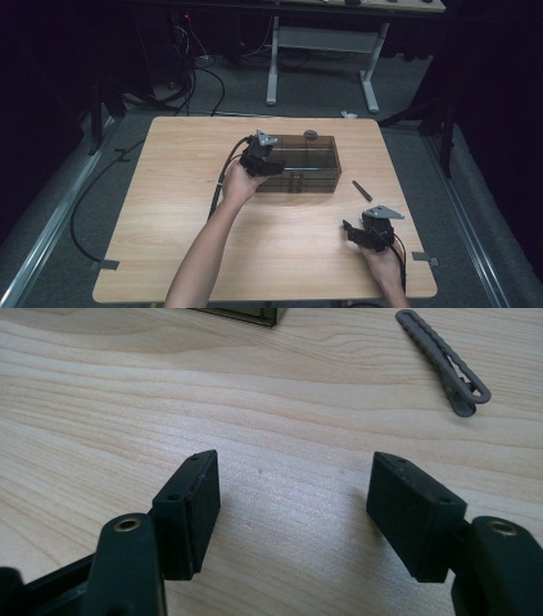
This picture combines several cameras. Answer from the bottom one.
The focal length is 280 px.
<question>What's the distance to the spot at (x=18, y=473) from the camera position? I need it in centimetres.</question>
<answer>Approx. 11.4 cm.</answer>
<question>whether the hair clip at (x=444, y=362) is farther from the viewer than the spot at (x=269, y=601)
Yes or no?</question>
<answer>Yes.</answer>
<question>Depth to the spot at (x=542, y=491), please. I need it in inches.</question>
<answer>Approx. 4.3 in.</answer>
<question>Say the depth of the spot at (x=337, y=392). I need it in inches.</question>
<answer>Approx. 5.3 in.</answer>
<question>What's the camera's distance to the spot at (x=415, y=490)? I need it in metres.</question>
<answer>Approx. 0.070 m.</answer>
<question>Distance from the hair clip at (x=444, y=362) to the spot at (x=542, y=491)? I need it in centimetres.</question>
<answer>Approx. 6.9 cm.</answer>
